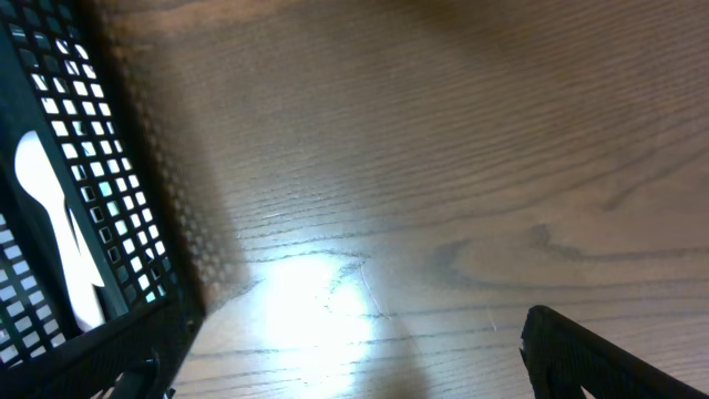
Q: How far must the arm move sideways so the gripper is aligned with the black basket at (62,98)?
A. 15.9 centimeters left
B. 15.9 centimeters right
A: A. 15.9 centimeters left
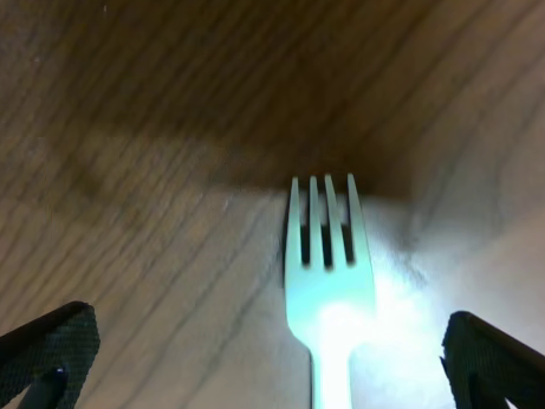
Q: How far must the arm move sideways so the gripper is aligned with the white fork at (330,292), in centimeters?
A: 1.7 centimeters right
